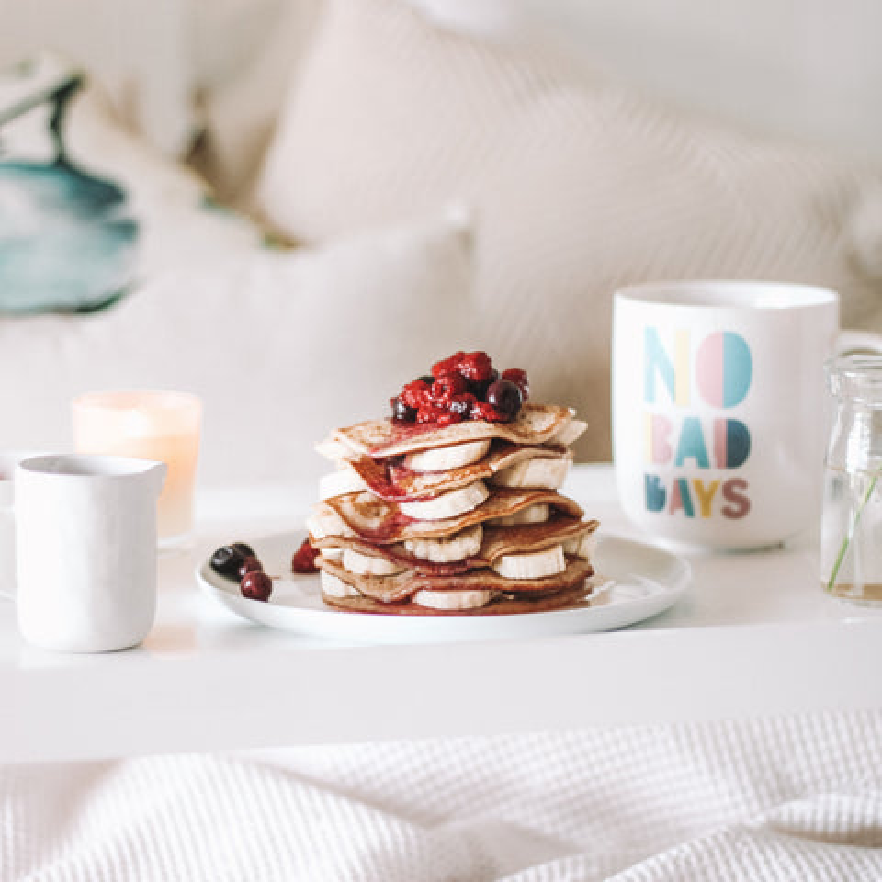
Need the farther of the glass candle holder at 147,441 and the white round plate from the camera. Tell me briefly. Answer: The glass candle holder is further.
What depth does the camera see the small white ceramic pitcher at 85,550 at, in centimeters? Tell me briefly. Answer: It's roughly 89.9 cm from the lens.
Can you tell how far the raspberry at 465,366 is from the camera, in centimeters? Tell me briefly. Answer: The depth is 96.2 cm.
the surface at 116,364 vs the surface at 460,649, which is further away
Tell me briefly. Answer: The surface at 116,364, it's more distant.
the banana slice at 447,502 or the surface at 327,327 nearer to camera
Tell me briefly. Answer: The closer one is the banana slice at 447,502.
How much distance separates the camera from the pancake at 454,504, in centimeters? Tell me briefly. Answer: Somewhere near 93.2 cm.
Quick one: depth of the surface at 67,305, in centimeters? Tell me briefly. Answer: About 144.4 cm.
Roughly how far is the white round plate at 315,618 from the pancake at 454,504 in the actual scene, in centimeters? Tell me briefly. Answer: Just about 7.3 cm.
